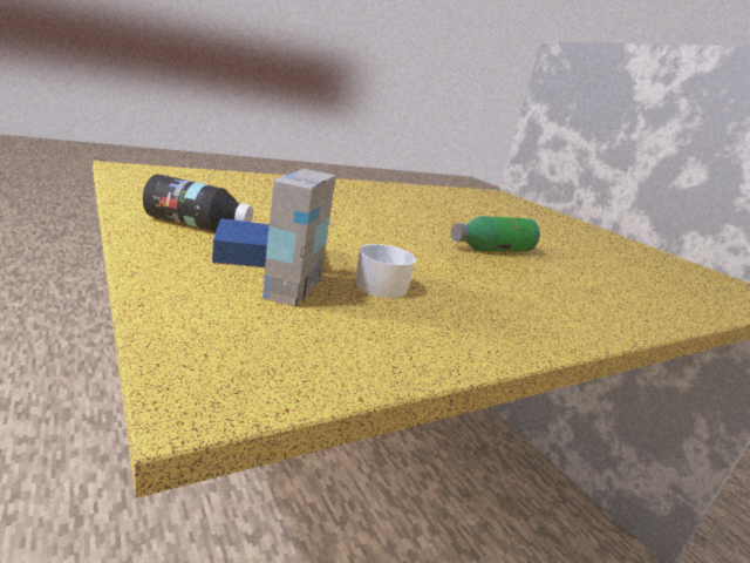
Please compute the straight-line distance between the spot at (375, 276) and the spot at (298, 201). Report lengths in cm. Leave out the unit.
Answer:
13.8
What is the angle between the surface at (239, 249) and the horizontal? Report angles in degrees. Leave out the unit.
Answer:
89
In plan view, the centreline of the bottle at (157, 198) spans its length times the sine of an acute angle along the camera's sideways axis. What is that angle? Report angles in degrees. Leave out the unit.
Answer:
84
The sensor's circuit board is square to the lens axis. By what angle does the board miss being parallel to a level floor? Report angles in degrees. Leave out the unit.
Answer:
68
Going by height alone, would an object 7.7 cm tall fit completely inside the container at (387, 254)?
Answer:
Nope.
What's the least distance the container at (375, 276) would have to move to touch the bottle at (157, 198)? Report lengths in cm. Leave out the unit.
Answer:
17.5
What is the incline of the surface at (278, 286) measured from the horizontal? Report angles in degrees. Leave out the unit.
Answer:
90
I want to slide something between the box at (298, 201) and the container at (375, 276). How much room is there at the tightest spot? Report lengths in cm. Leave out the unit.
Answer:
4.0
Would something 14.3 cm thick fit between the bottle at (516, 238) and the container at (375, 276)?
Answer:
Yep.
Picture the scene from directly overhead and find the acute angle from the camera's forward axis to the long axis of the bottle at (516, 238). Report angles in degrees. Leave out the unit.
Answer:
60
